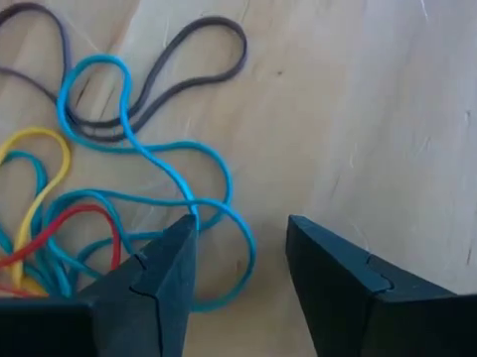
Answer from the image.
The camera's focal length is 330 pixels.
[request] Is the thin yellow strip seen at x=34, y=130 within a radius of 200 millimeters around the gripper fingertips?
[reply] yes
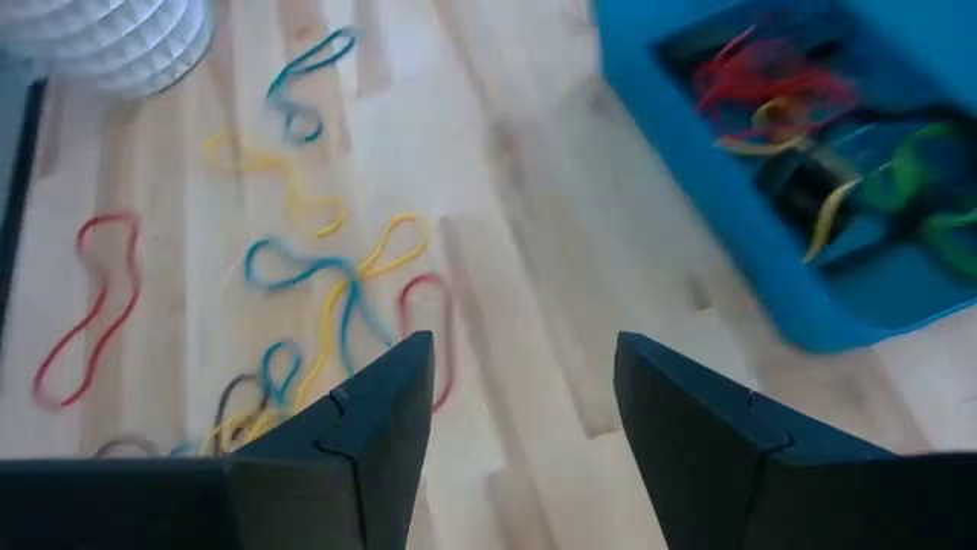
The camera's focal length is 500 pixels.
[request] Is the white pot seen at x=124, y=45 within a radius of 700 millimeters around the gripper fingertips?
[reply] yes
